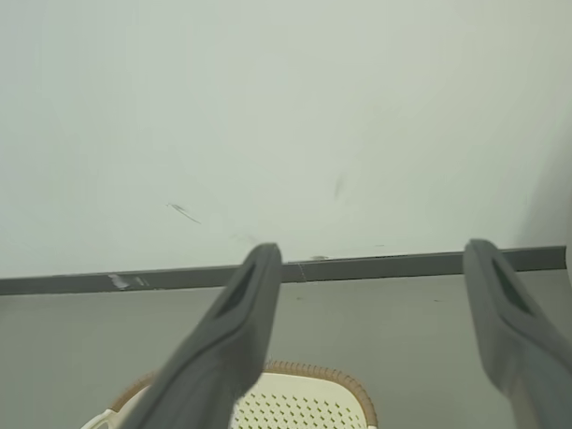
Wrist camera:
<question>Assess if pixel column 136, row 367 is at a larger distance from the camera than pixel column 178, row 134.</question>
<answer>yes</answer>
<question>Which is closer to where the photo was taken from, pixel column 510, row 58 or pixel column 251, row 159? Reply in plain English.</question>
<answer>The nearer one is pixel column 510, row 58.</answer>
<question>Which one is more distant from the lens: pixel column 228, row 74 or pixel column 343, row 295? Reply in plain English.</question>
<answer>Pixel column 343, row 295 sits farther back.</answer>
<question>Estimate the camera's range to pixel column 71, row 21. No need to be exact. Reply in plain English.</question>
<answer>The camera is 55 cm from pixel column 71, row 21.</answer>
